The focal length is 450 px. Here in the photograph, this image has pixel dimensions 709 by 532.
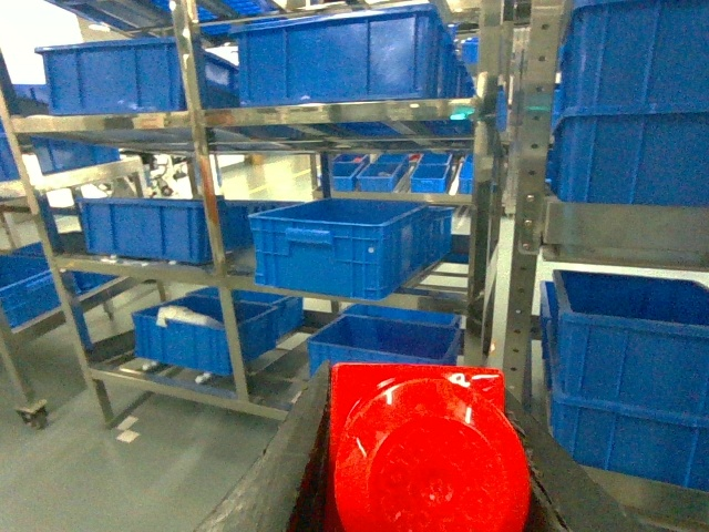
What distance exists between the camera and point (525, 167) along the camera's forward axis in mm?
873

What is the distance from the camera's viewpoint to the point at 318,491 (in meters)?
0.075

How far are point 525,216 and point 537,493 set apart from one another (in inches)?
35.72

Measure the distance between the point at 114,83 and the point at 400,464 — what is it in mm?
1410

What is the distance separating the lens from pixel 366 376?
80 millimetres

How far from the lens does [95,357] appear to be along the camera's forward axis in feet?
5.207

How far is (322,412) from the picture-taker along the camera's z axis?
0.252 ft

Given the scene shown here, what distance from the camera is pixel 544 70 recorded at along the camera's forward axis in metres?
0.792

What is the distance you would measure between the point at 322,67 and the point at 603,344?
818mm

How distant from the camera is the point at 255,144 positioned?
4.728ft

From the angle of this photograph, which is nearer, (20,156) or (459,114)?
(459,114)

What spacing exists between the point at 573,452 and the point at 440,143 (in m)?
0.875

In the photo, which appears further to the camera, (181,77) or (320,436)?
(181,77)

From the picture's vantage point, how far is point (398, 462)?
0.064 m

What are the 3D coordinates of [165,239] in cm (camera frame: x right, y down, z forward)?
(-58.2, -10.9, 130.7)

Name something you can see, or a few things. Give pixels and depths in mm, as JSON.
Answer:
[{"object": "red block", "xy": [427, 454], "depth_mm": 64}, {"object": "shelf", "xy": [205, 170], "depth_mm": 1079}]

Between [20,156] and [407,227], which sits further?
[20,156]

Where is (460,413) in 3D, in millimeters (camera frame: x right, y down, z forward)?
(15, 21, 67)
